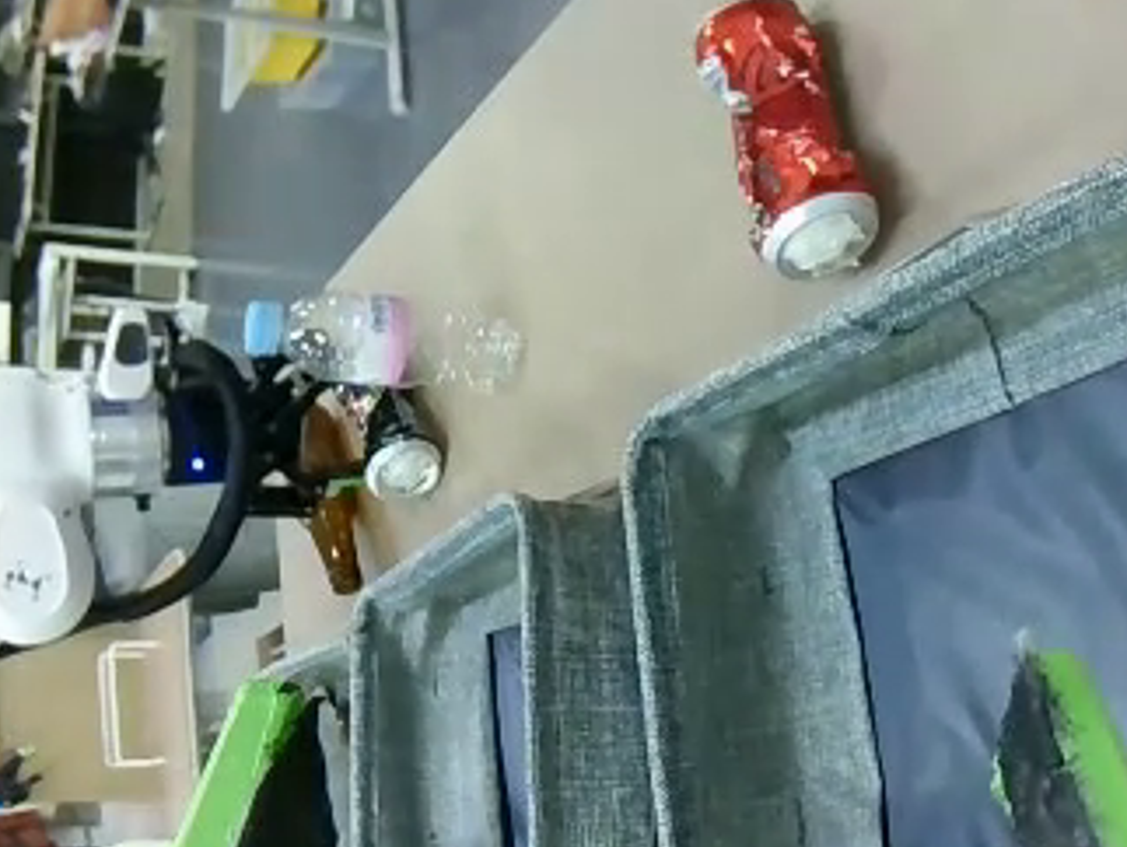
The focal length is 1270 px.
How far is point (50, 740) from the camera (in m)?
2.23
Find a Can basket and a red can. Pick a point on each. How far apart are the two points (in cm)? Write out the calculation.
Can basket: at (1016, 281), depth ≈ 39.3 cm
Red can: at (782, 134), depth ≈ 52.1 cm
Difference across the image ≈ 9.1 cm
Depth difference = 52.1 - 39.3 = 12.8 cm
Straight-line distance = sqrt(difference across the image^2 + depth difference^2) = sqrt(9.1^2 + 12.8^2) = 15.7 cm
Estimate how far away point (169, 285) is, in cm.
496.4
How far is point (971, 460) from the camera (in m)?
0.46
